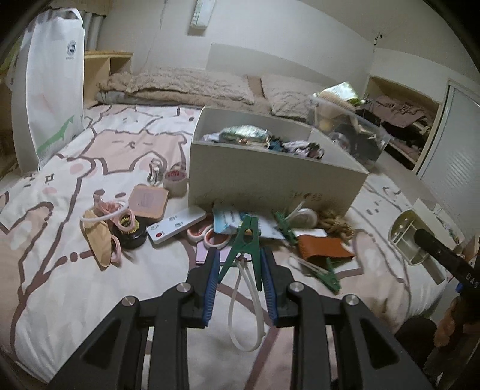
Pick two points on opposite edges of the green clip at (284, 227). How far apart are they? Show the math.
True size ≈ 5.4 cm
Endpoints: (276, 212), (294, 245)
Size in pixels = √((294 − 276)² + (245 − 212)²) = 38 px
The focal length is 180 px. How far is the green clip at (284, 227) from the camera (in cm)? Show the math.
Distance from the camera = focal length × true size ÷ size in pixels = 180 × 5.4 ÷ 38 = 25.6 cm
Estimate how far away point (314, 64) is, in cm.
103.7
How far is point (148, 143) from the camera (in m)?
0.435
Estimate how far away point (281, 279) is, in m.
0.082
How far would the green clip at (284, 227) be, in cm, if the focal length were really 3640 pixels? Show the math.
Distance from the camera = focal length × true size ÷ size in pixels = 3640 × 5.4 ÷ 38 = 517.3 cm
